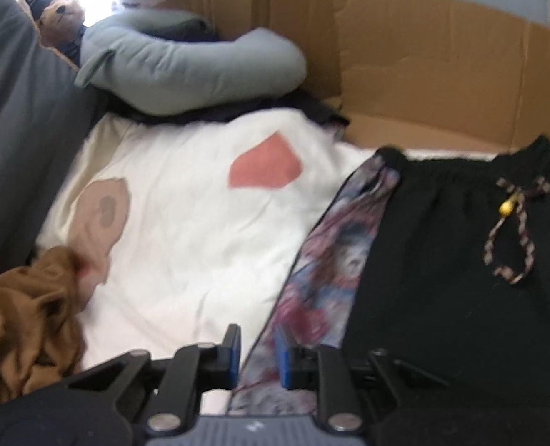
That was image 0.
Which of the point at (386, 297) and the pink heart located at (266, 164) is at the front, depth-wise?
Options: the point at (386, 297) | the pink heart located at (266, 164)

the point at (386, 297)

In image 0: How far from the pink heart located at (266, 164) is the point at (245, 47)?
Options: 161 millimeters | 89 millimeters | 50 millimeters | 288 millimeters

161 millimeters

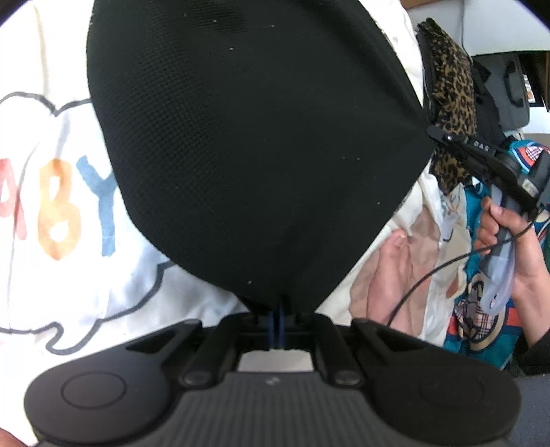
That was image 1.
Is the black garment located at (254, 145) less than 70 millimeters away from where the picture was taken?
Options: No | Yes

No

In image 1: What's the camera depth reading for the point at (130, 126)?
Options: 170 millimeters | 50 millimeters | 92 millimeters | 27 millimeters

92 millimeters

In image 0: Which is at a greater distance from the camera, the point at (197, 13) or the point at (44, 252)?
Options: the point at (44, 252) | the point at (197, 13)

the point at (197, 13)

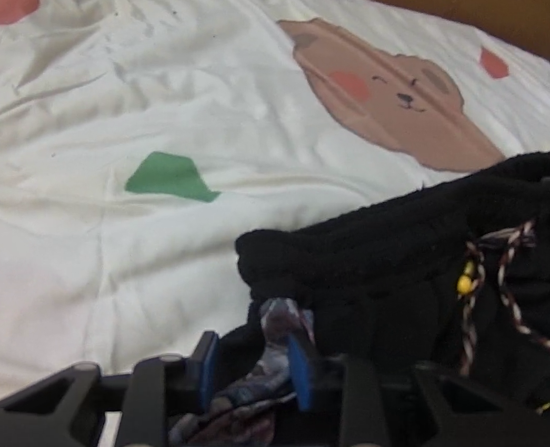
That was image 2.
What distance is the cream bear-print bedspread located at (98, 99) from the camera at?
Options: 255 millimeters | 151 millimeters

255 millimeters

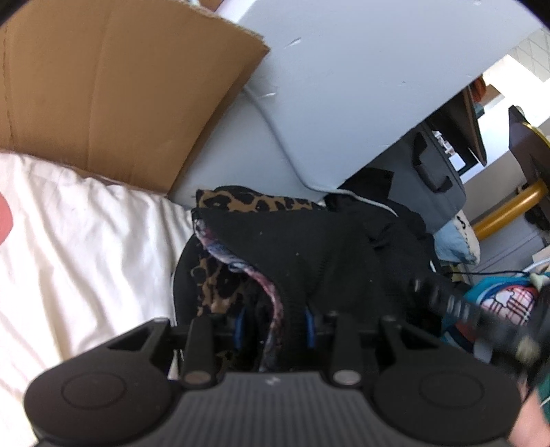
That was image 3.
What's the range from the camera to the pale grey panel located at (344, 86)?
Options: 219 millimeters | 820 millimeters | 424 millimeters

219 millimeters

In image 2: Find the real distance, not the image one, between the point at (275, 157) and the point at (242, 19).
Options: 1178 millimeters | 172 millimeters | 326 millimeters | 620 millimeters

172 millimeters

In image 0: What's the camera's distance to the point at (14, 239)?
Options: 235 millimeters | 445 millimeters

235 millimeters

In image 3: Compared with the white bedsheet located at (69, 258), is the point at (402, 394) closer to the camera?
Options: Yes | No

Yes

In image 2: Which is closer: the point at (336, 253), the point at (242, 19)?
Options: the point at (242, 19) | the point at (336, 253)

the point at (336, 253)

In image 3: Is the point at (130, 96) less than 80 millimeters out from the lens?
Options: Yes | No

No

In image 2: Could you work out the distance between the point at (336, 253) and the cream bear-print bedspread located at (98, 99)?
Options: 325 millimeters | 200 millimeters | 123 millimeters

200 millimeters

